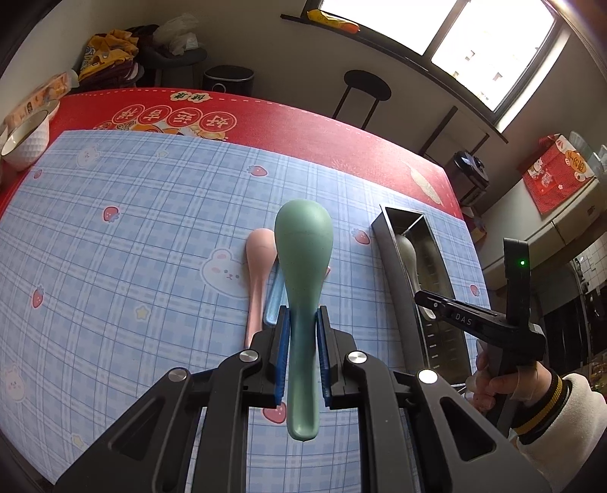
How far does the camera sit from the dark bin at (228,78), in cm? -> It's 76.4 cm away.
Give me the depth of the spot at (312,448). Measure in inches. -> Close to 6.8 in.
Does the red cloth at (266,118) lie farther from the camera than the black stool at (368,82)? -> no
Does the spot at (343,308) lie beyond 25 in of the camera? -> no
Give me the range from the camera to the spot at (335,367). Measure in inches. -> The spot at (335,367) sits about 2.8 in away.
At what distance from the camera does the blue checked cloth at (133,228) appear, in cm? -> The depth is 22.8 cm.
